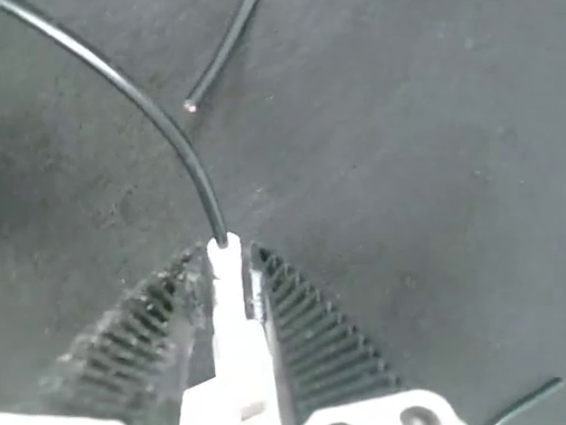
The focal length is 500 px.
(1) closer to camera: the spot at pixel column 322, row 186 or the spot at pixel column 220, row 229?
Solution: the spot at pixel column 220, row 229
(2) dist the spot at pixel column 220, row 229 to the white plug seen at column 236, row 355?
Solution: 3.2 cm
(3) Judging from the image, how far is the spot at pixel column 565, row 107 from the spot at pixel column 11, row 179?
Solution: 24.1 cm
(4) How far from the camera would you say the spot at pixel column 19, row 177 is?
Solution: 17.3 cm
(5) The white plug seen at column 236, row 355: more than 30 cm from the lens or not?
Solution: no
(6) I'd like the distance from the camera to the spot at pixel column 565, row 107.
Solution: 24.3 cm
